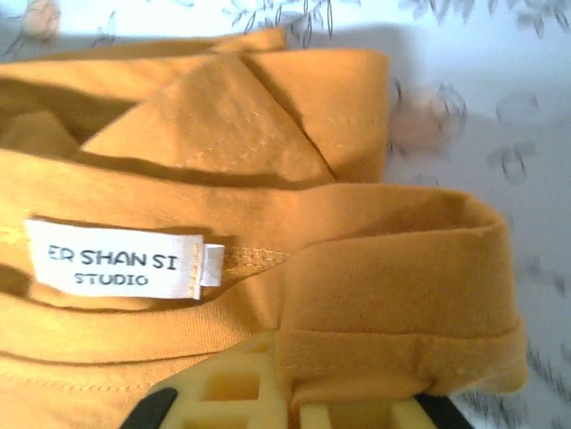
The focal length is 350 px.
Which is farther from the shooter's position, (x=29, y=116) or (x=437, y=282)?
(x=29, y=116)

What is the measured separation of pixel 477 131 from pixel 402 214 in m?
0.035

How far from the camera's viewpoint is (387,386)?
0.061m

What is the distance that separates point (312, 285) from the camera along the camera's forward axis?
0.214ft

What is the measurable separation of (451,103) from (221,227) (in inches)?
2.53

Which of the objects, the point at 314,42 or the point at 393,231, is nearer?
the point at 393,231

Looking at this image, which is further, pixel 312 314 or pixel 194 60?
pixel 194 60

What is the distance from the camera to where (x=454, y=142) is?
8.6cm

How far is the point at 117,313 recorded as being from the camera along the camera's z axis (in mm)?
87

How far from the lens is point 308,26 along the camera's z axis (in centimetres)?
9.6

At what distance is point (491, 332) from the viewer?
61 millimetres

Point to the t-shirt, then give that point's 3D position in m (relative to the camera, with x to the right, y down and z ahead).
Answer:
(268, 215), at (-0.005, 0.000, 0.084)

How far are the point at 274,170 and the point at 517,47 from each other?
6.4 cm

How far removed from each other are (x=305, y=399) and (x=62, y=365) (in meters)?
0.073

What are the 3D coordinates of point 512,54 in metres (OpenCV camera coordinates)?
(0.053, -0.037, 0.081)

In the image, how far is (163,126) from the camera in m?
0.081

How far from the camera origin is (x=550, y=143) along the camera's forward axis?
80 millimetres

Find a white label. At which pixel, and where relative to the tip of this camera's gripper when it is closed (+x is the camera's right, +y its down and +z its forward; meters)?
[117, 257], offset (-0.041, -0.025, -0.012)

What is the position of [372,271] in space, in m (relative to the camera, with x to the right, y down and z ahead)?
(0.015, 0.010, 0.063)
